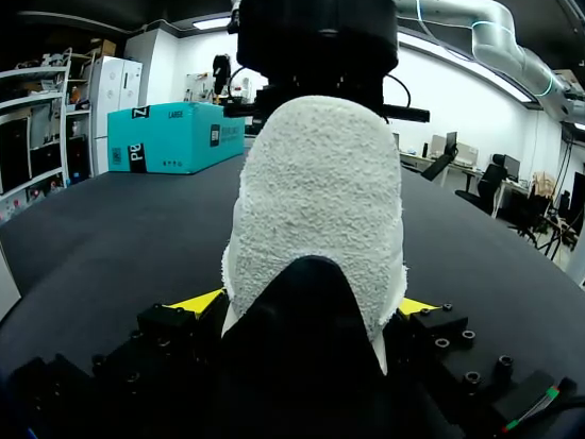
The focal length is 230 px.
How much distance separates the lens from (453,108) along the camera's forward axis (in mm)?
2662

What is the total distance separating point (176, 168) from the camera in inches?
16.99

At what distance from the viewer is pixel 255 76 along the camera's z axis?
282.9 cm

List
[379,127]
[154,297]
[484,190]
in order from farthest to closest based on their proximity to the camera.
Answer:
1. [484,190]
2. [154,297]
3. [379,127]

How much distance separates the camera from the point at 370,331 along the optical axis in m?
0.072

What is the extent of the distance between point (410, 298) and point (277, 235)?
0.137 m

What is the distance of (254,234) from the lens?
73 mm

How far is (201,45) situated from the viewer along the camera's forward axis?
105.89 inches

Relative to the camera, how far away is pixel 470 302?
139 millimetres

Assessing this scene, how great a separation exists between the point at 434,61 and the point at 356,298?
13.659ft

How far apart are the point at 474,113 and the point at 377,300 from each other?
4439 millimetres

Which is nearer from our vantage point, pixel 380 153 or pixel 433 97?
pixel 380 153

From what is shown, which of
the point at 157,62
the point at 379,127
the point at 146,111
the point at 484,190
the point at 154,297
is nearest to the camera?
the point at 379,127

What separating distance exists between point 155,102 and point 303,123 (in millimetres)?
3840

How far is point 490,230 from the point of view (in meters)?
0.297

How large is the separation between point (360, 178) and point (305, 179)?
17mm

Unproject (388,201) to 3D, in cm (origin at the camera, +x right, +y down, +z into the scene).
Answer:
(3.2, -0.6, 7.0)

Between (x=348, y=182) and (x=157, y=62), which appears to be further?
(x=157, y=62)

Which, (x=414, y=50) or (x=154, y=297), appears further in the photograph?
(x=414, y=50)

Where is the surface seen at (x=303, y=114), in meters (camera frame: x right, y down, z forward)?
(0.003, -0.034, 0.068)

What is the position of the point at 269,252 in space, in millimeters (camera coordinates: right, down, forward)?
(-7, 11, 72)

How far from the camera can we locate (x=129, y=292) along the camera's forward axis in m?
0.126

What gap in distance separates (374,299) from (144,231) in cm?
23.6
